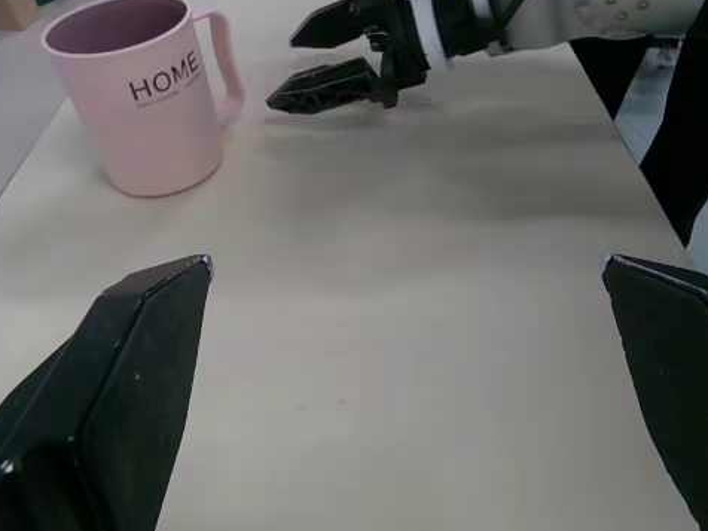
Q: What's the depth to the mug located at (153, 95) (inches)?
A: 12.3 in.
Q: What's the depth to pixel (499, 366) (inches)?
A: 10.1 in.
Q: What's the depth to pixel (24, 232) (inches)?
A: 13.8 in.
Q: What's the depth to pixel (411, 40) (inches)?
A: 13.3 in.
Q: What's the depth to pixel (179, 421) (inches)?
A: 3.4 in.
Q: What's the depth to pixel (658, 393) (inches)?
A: 3.3 in.
